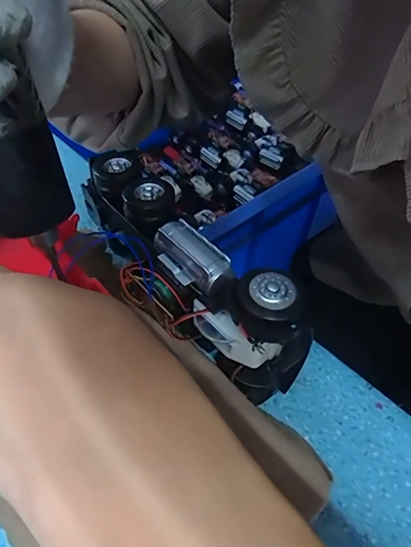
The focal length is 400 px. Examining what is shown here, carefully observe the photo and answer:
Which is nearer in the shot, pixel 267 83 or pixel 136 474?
pixel 136 474

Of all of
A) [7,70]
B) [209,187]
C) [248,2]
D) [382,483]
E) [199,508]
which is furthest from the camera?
[209,187]

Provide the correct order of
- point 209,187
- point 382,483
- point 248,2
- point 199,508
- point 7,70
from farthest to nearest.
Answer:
point 209,187 > point 382,483 > point 248,2 > point 7,70 > point 199,508

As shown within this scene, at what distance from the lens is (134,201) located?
259 millimetres

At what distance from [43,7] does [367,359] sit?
0.35 m

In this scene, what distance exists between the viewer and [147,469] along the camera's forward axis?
0.257 feet

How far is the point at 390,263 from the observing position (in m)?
0.27

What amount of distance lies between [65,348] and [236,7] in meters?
0.19

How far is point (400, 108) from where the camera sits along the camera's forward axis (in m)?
0.18

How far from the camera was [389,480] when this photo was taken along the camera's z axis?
0.717 ft

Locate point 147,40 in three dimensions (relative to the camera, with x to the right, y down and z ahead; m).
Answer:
(-0.040, -0.161, 0.276)

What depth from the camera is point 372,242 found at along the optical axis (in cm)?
27.5

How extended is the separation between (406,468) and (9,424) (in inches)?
8.49

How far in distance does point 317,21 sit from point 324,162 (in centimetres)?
8.1

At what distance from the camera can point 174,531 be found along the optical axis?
73 mm

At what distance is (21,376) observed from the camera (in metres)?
0.09

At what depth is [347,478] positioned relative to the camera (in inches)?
8.61

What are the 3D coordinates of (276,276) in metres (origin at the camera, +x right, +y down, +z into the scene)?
(0.036, 0.001, 0.205)

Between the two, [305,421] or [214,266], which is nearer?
[214,266]

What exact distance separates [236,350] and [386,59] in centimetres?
17.1

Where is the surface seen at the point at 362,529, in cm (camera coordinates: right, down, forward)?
(7.8, 12.8, 20.5)

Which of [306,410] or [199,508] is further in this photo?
[306,410]

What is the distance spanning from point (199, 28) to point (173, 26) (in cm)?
2.0
